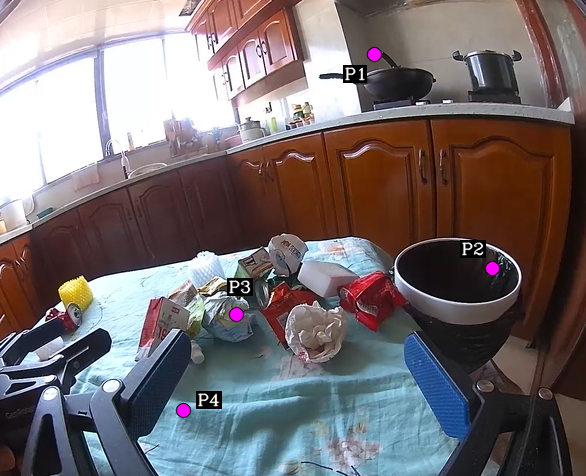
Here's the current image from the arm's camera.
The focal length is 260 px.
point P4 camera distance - 19 cm
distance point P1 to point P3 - 148 cm
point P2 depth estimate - 34 cm
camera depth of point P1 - 111 cm
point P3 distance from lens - 29 cm
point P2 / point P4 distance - 49 cm
